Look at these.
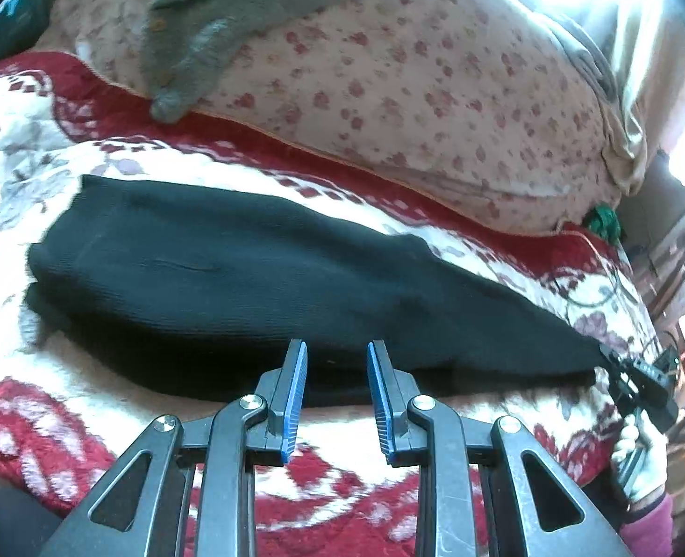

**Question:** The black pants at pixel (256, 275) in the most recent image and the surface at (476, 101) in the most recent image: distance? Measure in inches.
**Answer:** The straight-line distance between the black pants at pixel (256, 275) in the most recent image and the surface at (476, 101) in the most recent image is 21.5 inches.

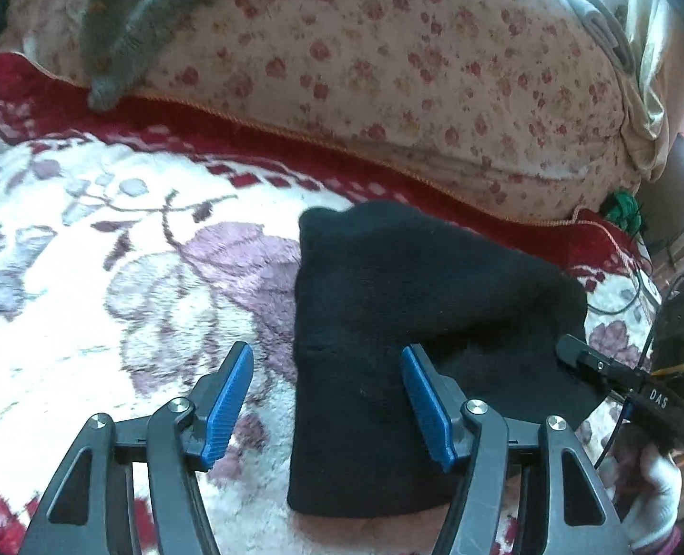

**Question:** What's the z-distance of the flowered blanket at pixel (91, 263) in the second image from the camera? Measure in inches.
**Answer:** The flowered blanket at pixel (91, 263) in the second image has a depth from the camera of 5.2 inches.

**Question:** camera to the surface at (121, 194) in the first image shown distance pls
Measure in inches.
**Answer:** Seen from the camera, the surface at (121, 194) in the first image shown lies at a depth of 6.0 inches.

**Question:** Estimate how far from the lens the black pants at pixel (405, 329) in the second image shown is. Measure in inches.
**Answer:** The black pants at pixel (405, 329) in the second image shown appears at a camera distance of 5.2 inches.

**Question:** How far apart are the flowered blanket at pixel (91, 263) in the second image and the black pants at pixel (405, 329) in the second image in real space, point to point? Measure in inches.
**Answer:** A string stretched from the flowered blanket at pixel (91, 263) in the second image to the black pants at pixel (405, 329) in the second image would measure 7.4 inches.

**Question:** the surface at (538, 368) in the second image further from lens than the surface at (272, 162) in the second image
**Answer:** No.

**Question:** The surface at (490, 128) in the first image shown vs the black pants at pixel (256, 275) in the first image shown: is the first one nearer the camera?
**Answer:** No.

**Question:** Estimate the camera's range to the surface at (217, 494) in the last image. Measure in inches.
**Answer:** The distance from the camera to the surface at (217, 494) in the last image is 3.9 inches.

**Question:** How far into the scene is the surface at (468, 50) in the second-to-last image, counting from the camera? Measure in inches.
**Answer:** The distance from the camera to the surface at (468, 50) in the second-to-last image is 15.2 inches.

